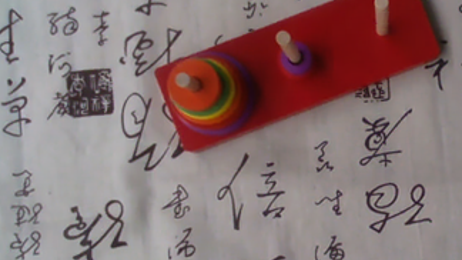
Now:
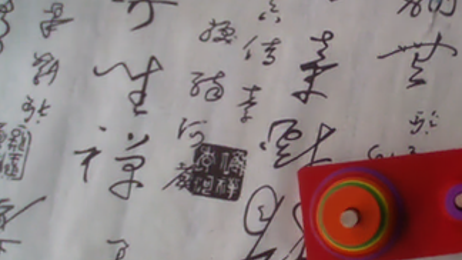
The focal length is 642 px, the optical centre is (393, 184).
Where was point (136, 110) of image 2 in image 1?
[8, 59]
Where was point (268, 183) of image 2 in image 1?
[135, 91]
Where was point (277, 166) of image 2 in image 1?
[138, 74]
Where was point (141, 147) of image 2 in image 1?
[21, 89]
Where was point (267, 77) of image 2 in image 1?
[111, 2]
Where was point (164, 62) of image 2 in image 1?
[22, 11]
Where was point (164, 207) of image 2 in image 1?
[53, 134]
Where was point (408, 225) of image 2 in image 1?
[260, 92]
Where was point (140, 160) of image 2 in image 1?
[23, 100]
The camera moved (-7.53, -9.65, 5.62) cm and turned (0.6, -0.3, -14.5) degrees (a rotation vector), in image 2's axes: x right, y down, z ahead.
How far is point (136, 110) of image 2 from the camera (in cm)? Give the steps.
In image 1: (8, 59)
Lens distortion: small
Without the rotation = (8, 59) rotated by (-0.6, 0.3, 14.5) degrees = (56, -25)
Disparity in y = -25 - 110 = -135 px
Pixels from centre = -25 - 184 = -209 px
Depth = (focal length · move down - pixels from centre · move ahead) / disparity = (642 · (-9.65) - (-209) · 5.62) / (-135) = (-6195.3 - (-1174.58)) / (-135) = -5020.72 / (-135) = 37.2 cm
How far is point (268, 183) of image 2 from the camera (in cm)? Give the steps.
In image 1: (135, 91)
Lens distortion: small
Without the rotation = (135, 91) rotated by (-0.6, 0.3, 14.5) degrees = (170, 37)
Disparity in y = 37 - 183 = -146 px
Pixels from centre = 37 - 184 = -147 px
Depth = (focal length · move down - pixels from centre · move ahead) / disparity = (642 · (-9.65) - (-147) · 5.62) / (-146) = (-6195.3 - (-826.14)) / (-146) = -5369.16 / (-146) = 36.8 cm
